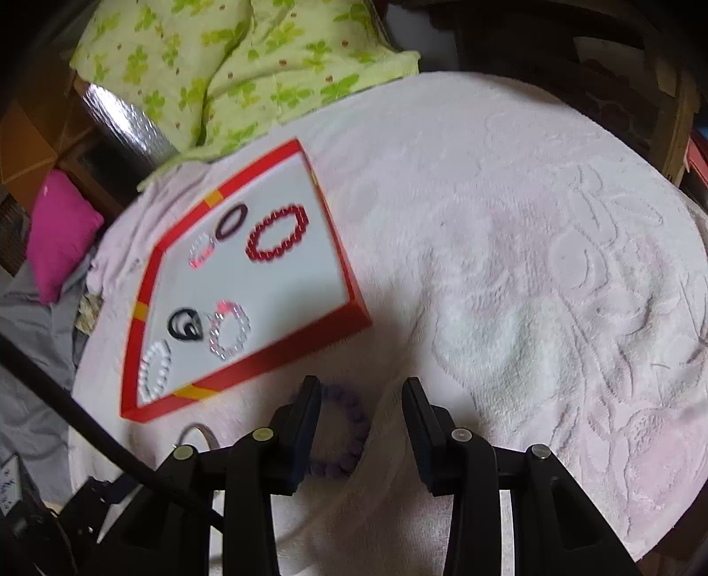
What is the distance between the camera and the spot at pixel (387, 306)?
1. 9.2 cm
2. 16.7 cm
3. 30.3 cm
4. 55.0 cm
2
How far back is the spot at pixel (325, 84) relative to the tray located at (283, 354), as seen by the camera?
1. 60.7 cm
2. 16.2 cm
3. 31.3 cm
3
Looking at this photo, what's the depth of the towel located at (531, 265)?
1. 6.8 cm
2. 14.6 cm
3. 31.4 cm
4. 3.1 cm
2
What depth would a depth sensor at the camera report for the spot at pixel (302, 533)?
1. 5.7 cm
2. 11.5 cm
2
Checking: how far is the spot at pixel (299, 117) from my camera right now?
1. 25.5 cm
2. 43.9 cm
2
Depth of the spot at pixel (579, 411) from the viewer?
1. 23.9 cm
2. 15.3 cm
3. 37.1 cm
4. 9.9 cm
4
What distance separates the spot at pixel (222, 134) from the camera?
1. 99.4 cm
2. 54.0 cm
2
